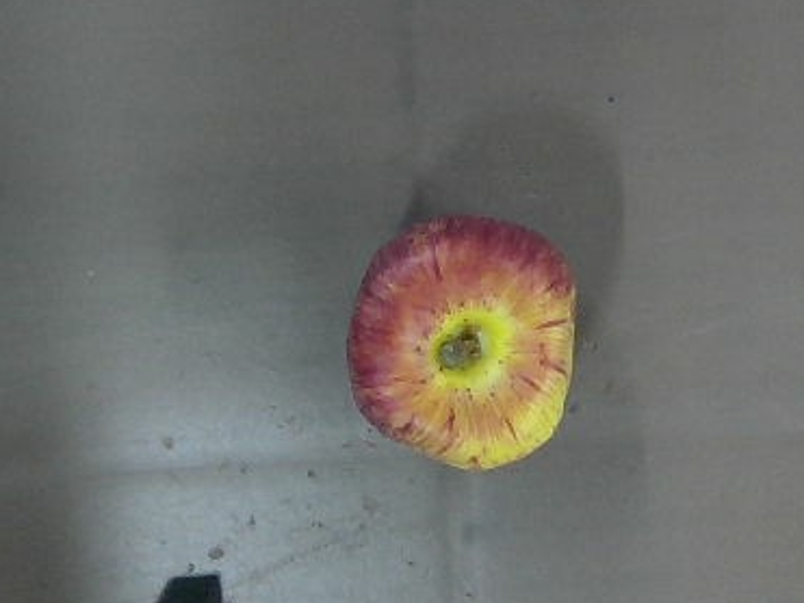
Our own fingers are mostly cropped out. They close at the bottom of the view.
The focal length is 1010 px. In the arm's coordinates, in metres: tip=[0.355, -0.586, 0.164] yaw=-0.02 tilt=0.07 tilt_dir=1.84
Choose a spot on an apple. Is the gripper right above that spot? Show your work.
Apple: at (462, 324)
Going straight down, the gripper lands at: (509, 445)
Offset right in the image ≈ -0.012 m
Offset up in the image ≈ 0.031 m
Image right, in the arm's axes = (cos(yaw), sin(yaw)) = (cos(-0.02), sin(-0.02)) = (1.000, -0.020)
Image up, in the arm's axes = (-sin(yaw), cos(yaw)) = (0.020, 1.000)
Move = offset right * image right + offset up * image up = -0.012 * (1.000, -0.020) + 0.031 * (0.020, 1.000) = (-0.011, 0.031) m
Goal = tip + move = (0.355, -0.586) + (-0.011, 0.031) = (0.344, -0.555) m
Length of the move = sqrt((-0.011)^2 + 0.031^2) = 0.033 m
Lined up (within 0.02 m)? 0.033 >= 0.02, so no
